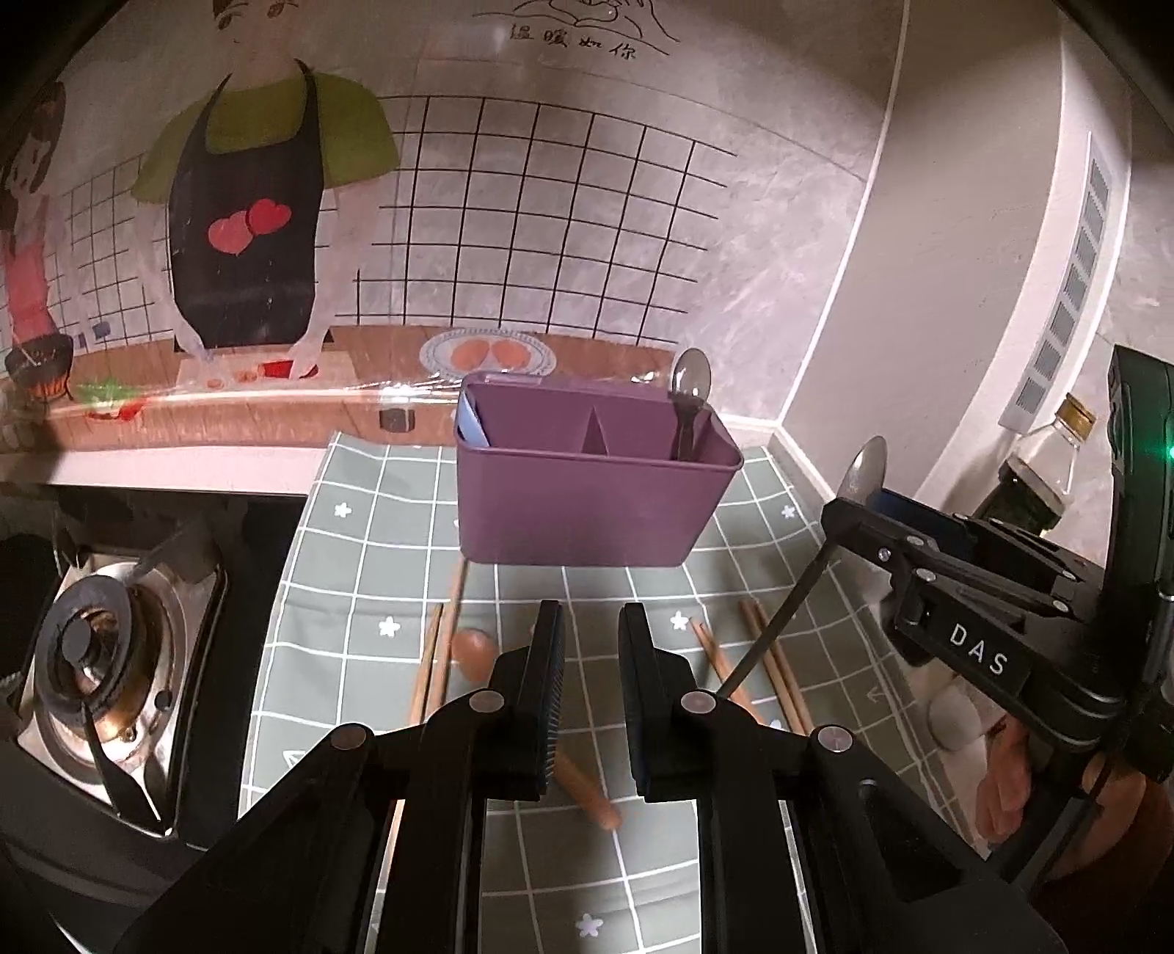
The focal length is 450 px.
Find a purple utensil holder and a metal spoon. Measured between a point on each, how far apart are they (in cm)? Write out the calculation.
Purple utensil holder: pixel (577, 481), depth ≈ 27.3 cm
Metal spoon: pixel (690, 379), depth ≈ 32.3 cm
Difference in the image plane ≈ 11.4 cm
Depth difference = 32.3 - 27.3 = 5.0 cm
Straight-line distance = √(difference in the image plane² + depth difference²) = √(11.4² + 5.0²) = 12.4 cm
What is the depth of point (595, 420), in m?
0.33
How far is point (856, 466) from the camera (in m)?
0.17
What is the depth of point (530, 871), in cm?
16.7
